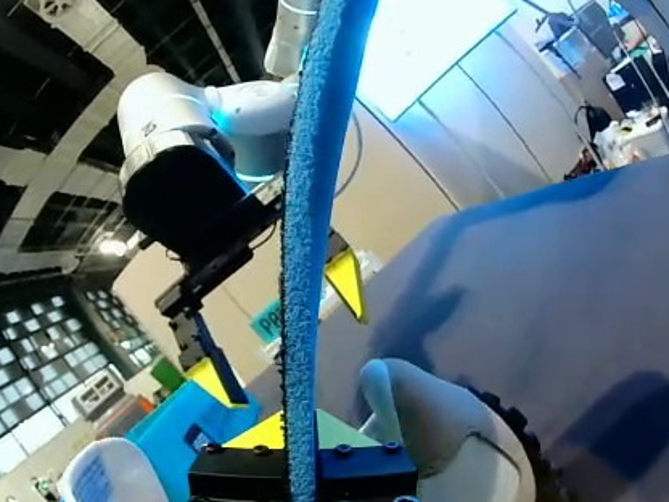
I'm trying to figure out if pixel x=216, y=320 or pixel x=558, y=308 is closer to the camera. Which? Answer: pixel x=558, y=308
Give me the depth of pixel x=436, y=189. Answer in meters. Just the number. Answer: 2.11
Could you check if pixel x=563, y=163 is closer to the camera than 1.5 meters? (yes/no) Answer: no
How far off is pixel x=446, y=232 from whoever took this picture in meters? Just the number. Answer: 0.75
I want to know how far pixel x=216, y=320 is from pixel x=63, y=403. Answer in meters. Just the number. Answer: 6.96
